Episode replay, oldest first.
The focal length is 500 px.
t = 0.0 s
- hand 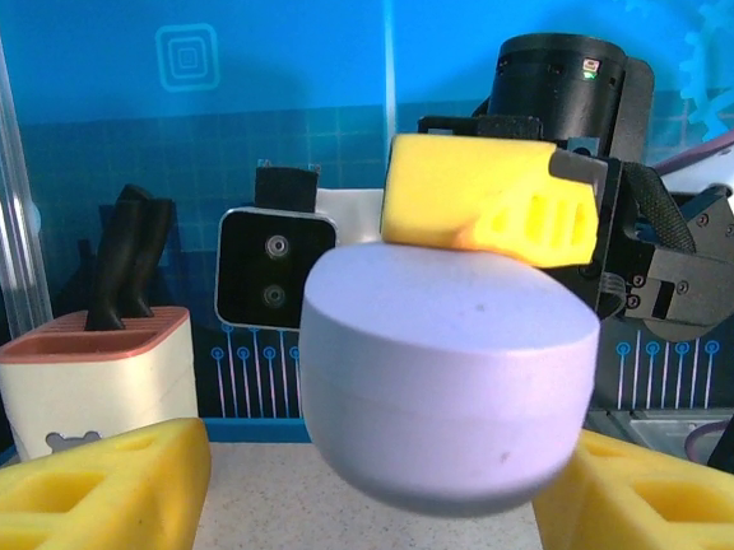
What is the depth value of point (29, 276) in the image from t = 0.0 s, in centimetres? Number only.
65.5
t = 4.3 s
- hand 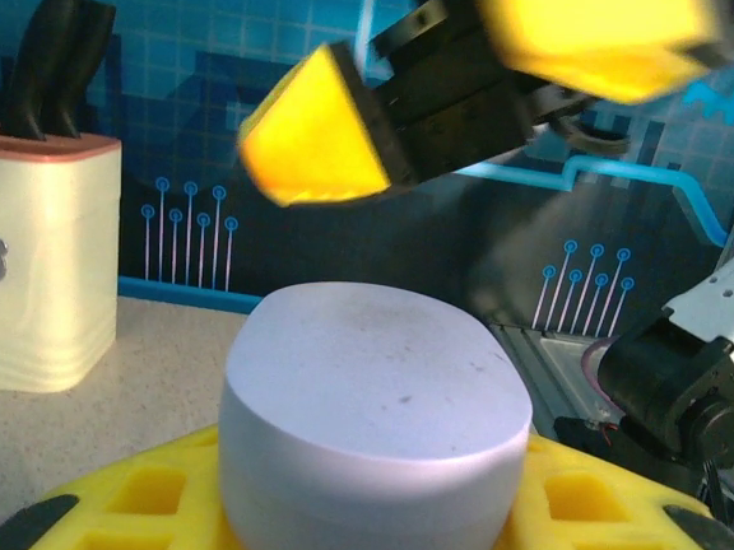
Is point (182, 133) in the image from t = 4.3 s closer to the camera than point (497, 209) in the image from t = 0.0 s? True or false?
false
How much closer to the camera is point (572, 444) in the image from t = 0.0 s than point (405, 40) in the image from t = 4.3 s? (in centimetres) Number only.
12.8
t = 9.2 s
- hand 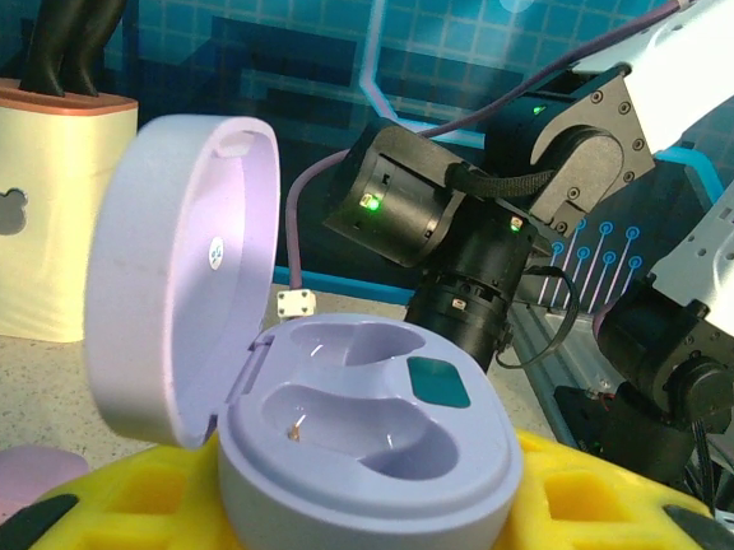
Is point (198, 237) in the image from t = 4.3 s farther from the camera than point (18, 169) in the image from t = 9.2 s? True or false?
true
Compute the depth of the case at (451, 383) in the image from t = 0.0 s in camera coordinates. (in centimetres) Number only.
5.1
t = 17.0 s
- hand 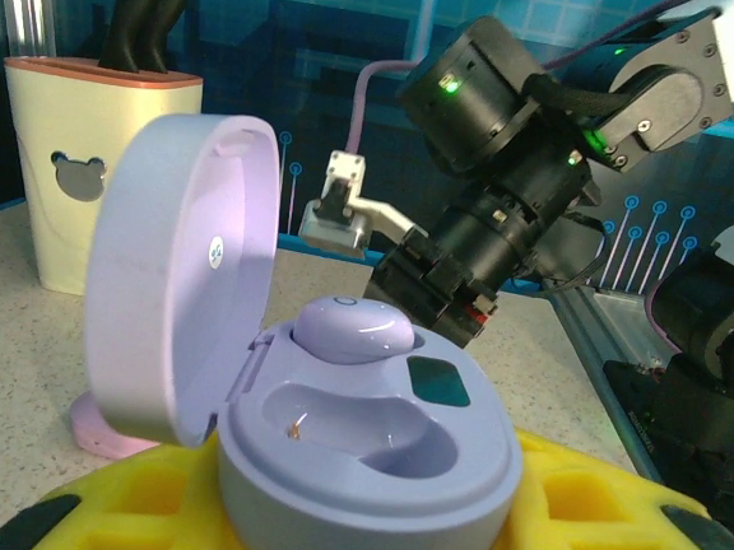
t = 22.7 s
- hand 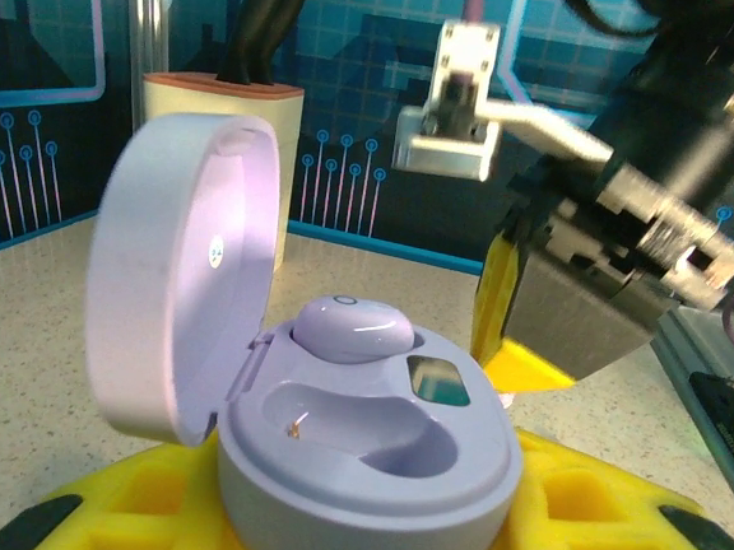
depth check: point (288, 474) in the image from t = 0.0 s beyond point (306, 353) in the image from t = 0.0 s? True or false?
true
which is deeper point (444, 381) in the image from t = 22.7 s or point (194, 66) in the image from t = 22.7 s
point (194, 66) in the image from t = 22.7 s
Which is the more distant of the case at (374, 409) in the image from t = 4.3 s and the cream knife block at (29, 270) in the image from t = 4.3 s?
cream knife block
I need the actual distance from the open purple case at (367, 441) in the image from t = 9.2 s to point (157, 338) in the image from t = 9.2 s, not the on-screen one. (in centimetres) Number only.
3.3
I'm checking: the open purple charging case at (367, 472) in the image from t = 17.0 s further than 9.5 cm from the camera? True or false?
false
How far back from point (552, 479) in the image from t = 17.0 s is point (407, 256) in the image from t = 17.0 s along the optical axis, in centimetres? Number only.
19.8
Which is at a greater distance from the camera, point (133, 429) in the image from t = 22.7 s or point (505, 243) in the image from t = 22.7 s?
point (505, 243) in the image from t = 22.7 s
